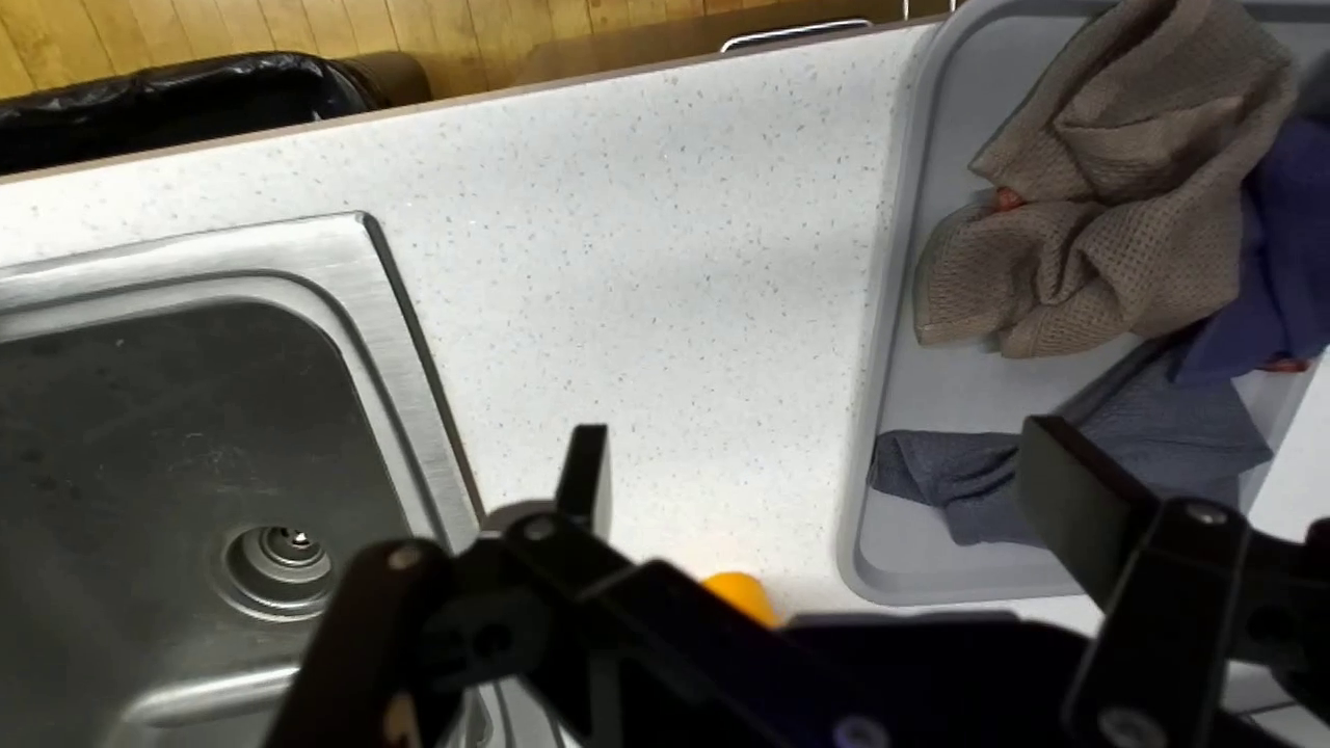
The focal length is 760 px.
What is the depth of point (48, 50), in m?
1.121
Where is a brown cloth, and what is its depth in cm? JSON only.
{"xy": [1128, 147], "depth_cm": 39.7}
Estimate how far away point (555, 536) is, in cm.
11.0
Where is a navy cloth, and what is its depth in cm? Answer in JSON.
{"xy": [1272, 325], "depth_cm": 46.3}
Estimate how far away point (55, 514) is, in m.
0.609
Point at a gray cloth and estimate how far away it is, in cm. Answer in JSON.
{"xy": [1179, 434], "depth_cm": 46.1}
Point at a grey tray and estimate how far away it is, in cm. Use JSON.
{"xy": [949, 388], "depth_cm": 49.0}
